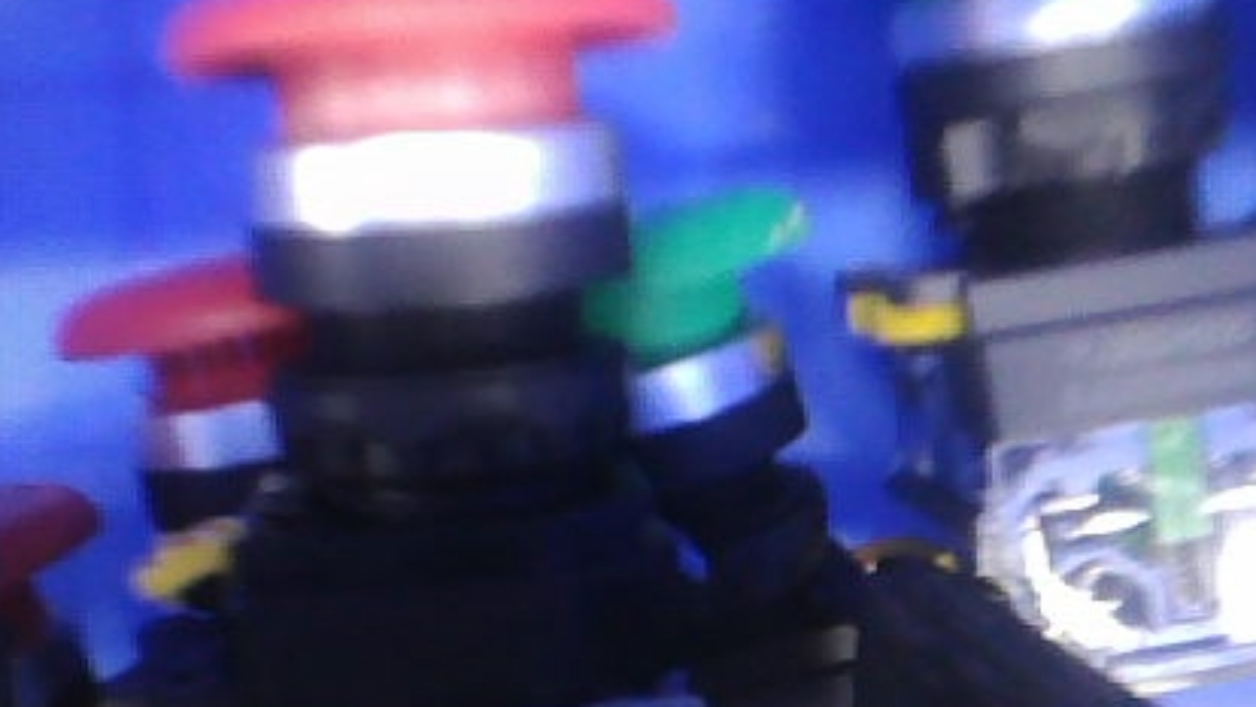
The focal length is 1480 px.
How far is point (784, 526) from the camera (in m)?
0.134
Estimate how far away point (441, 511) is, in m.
0.108
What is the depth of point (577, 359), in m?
0.109
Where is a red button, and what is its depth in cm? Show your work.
Position in the image: (459, 40)
Edge pixels: (175, 63), (671, 24)
Apparent span = sqrt((671 - 175)^2 + (63 - 24)^2) = 498 px
Real span: about 3.6 cm
Depth = focal length * real span / apparent span = 1480 * 3.6 / 498 = 10.7 cm
